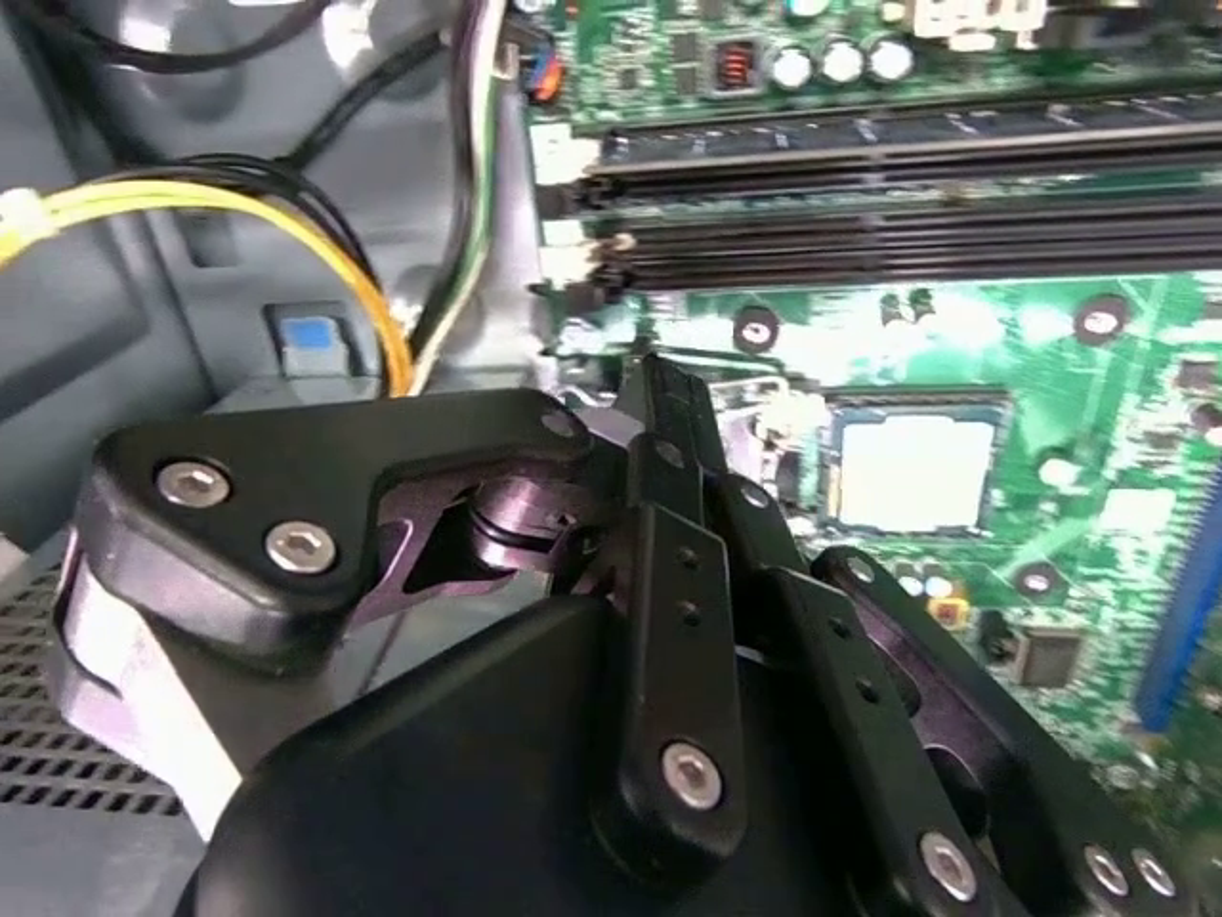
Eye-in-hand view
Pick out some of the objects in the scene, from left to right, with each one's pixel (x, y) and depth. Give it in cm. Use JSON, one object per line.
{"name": "yellow cable", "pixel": [67, 209], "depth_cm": 11.3}
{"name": "gray metal computer case", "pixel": [113, 323], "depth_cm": 18.9}
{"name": "black cable", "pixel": [419, 46], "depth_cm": 16.4}
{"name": "black cable", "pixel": [461, 96], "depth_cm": 15.7}
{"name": "white cable", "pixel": [485, 44], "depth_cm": 14.8}
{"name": "green motherboard", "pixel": [942, 277], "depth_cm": 16.3}

